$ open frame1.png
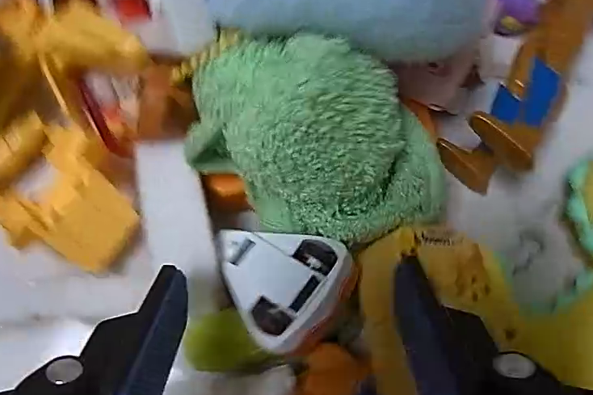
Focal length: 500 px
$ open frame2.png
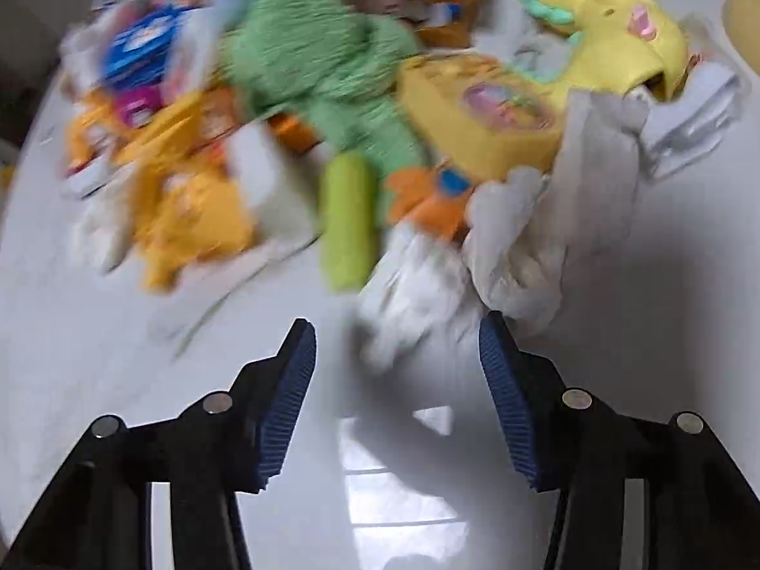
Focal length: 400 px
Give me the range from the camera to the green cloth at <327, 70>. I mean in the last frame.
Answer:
13.6 centimeters
